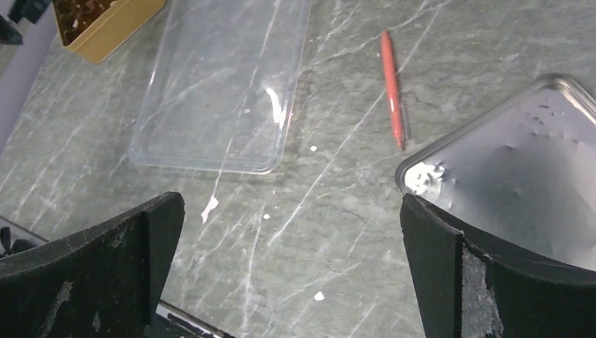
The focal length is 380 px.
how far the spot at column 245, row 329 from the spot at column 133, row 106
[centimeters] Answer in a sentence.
The distance from the spot at column 245, row 329 to the spot at column 133, row 106 is 37.5 cm.
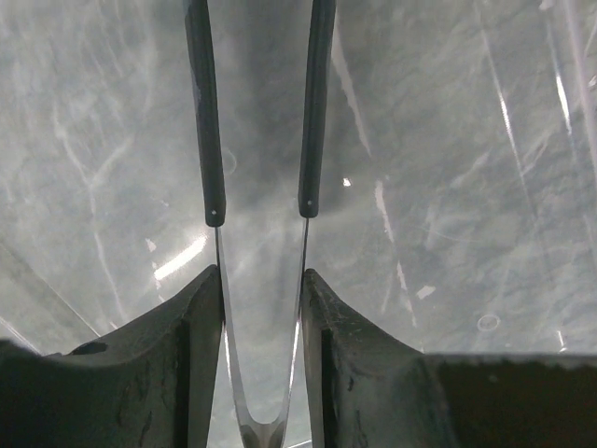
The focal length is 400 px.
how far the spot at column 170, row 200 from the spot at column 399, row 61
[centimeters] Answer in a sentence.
The distance from the spot at column 170, row 200 to the spot at column 399, row 61 is 10.3 cm.
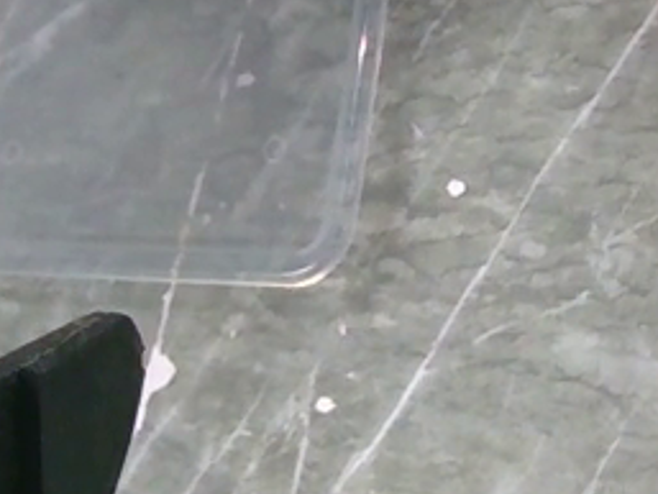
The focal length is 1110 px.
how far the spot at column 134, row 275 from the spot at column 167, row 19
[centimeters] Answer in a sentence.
The distance from the spot at column 134, row 275 to the spot at column 167, row 19 is 11.4 cm.
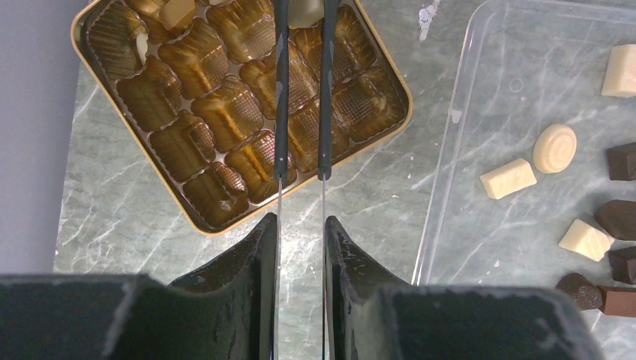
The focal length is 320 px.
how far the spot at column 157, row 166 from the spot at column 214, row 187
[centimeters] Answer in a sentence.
The distance from the spot at column 157, row 166 to the spot at column 214, row 187 is 5.2 cm.
